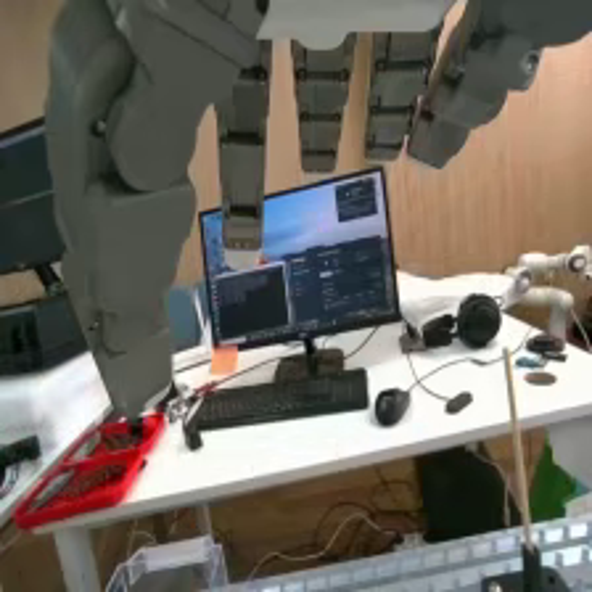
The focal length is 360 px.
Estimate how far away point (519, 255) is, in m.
2.572
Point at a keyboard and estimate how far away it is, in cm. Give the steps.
Pixel: (347, 392)
Endpoints: (197, 412), (365, 389)
Apparent span = sqrt((365 - 197)^2 + (412 - 389)^2) = 170 px
Actual span ≈ 42.4 cm
Distance from the camera = focal length * actual span / apparent span = 360 * 42.4 / 170 = 89.8 cm
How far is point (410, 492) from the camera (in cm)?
170.2
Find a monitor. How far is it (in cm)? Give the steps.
Pixel: (326, 265)
Endpoints: (207, 275), (393, 245)
Apparent span = sqrt((393 - 207)^2 + (275 - 245)^2) = 188 px
Actual span ≈ 53.5 cm
Distance from the camera = focal length * actual span / apparent span = 360 * 53.5 / 188 = 102.4 cm
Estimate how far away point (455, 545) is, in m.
0.378
